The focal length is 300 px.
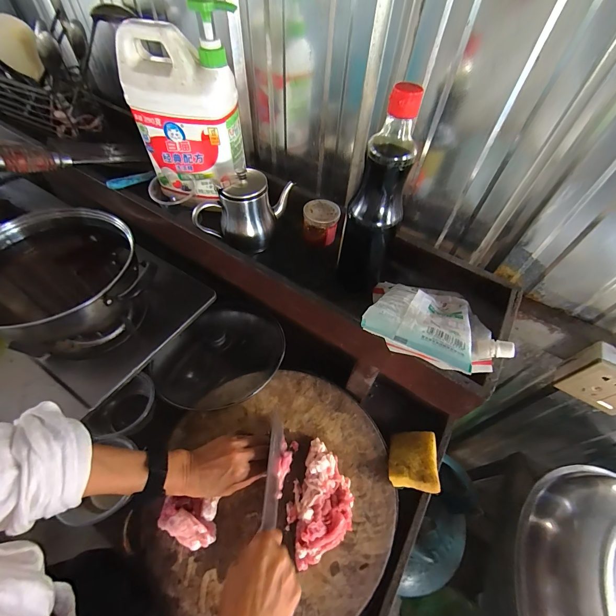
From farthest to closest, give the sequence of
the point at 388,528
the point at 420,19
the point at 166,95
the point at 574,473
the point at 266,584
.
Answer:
the point at 574,473 → the point at 388,528 → the point at 166,95 → the point at 420,19 → the point at 266,584

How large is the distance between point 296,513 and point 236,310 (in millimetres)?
424

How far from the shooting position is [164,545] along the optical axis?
0.413 meters

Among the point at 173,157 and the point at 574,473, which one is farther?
the point at 574,473

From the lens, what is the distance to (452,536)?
65.7cm

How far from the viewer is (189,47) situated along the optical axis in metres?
0.380

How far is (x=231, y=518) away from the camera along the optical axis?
43.4 cm

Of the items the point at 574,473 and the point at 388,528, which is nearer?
the point at 388,528

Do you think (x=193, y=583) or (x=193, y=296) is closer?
(x=193, y=583)

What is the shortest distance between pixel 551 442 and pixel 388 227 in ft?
2.314

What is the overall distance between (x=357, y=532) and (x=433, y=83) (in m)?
0.604

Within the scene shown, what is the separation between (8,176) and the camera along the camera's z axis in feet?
2.703

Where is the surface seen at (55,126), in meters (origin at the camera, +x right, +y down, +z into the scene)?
(-0.484, -0.347, 0.575)

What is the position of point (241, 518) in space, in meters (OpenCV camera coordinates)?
(-0.097, 0.305, 0.435)

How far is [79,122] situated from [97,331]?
407mm

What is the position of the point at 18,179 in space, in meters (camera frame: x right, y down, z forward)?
(-0.780, -0.347, 0.808)

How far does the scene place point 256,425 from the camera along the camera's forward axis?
0.512m

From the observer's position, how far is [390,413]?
1.864ft

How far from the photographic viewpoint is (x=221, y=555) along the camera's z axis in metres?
0.410

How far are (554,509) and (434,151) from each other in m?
0.655

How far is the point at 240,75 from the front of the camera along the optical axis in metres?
0.485

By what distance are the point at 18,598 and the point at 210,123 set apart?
0.500 metres

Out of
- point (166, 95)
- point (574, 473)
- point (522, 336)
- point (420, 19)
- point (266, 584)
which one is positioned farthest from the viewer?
point (574, 473)
